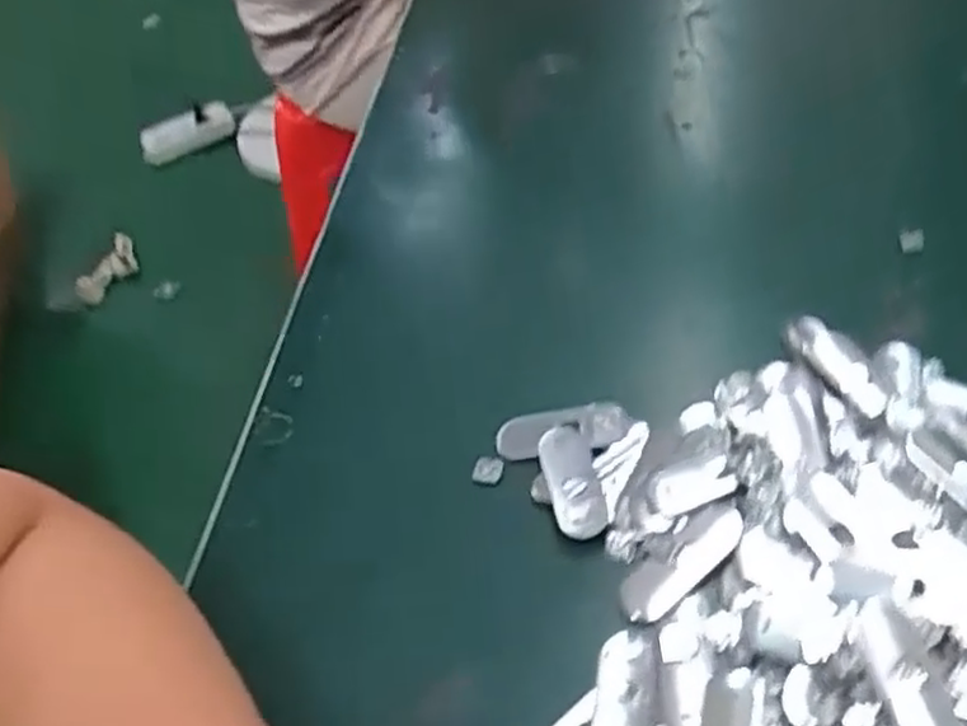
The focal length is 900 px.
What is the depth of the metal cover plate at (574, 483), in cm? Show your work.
Endpoints: (557, 427), (588, 540)
Physical size: about 4.3 cm
Size in the image = sqrt((588 - 557)^2 + (540 - 427)^2) = 117 px
Distance from the camera = focal length * physical size / size in the image = 900 * 4.3 / 117 = 33.1 cm
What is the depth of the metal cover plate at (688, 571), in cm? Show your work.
Endpoints: (623, 612), (740, 512)
Physical size: about 5.3 cm
Size in the image = sqrt((740 - 623)^2 + (612 - 512)^2) = 154 px
Distance from the camera = focal length * physical size / size in the image = 900 * 5.3 / 154 = 31.0 cm
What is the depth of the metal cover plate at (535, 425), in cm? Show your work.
Endpoints: (495, 442), (631, 420)
Physical size: about 5.3 cm
Size in the image = sqrt((631 - 495)^2 + (442 - 420)^2) = 138 px
Distance from the camera = focal length * physical size / size in the image = 900 * 5.3 / 138 = 34.6 cm
